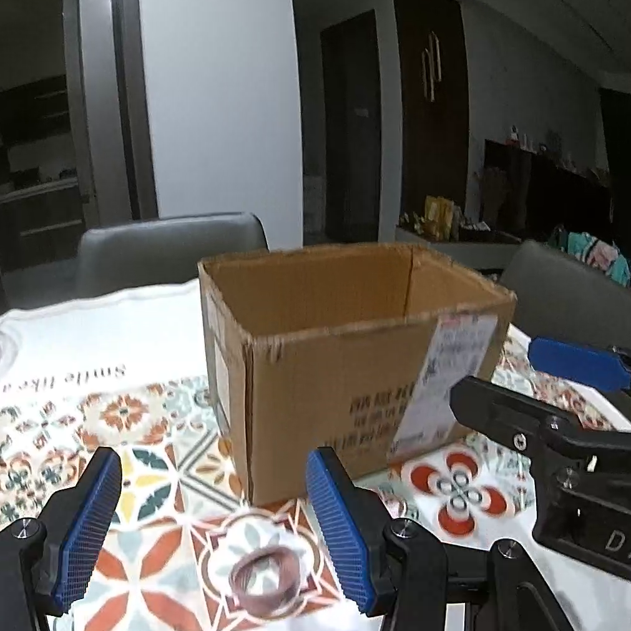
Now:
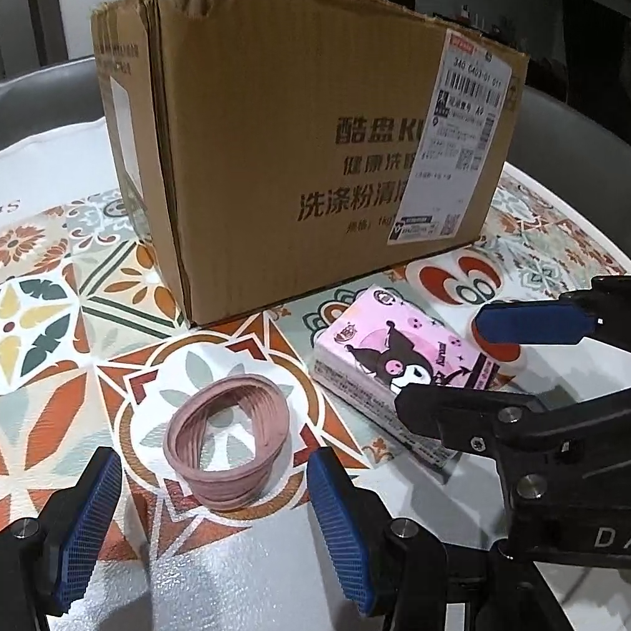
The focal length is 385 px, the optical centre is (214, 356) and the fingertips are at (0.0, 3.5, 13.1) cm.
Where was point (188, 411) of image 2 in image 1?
[244, 561]
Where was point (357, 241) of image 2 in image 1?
[363, 459]
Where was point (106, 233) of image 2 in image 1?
[196, 421]
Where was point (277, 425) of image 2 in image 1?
[292, 574]
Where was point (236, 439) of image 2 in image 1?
[268, 578]
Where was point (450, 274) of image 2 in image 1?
[436, 470]
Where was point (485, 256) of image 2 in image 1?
[471, 449]
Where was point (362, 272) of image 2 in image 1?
[367, 473]
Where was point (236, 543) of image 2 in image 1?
out of view
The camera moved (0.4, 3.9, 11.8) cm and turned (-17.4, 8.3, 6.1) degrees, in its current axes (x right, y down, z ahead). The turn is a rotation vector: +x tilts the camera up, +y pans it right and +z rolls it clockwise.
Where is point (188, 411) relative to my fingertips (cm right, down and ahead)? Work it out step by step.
In image 1: (244, 561)
Lens distortion: too large to triangulate
Estimated depth ≈ 13.5 cm
Right of the camera = (x - centre x) · depth / focal length = (188 - 214) · 13.5 / 385 = -0.9 cm
Down from the camera = (y - centre y) · depth / focal length = (411 - 356) · 13.5 / 385 = 1.9 cm
Offset = (right, down, depth) - fingertips = (-0.9, 1.9, 13.5) - (0.0, 3.5, 13.1) = (-0.9, -1.6, 0.4) cm
If I closed now, would that point be between the fingertips? maybe
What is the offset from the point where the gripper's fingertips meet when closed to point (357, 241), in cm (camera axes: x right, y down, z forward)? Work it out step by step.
In image 1: (363, 459)
Lens distortion: too large to triangulate
Estimated depth ≈ 17.8 cm
Right of the camera ≈ 7.2 cm
Down from the camera ≈ -5.8 cm
Offset = (right, down, depth) - fingertips = (7.2, -5.8, 17.8) - (0.0, 3.5, 13.1) = (7.2, -9.3, 4.7) cm
If I closed now, would that point be between the fingertips? no
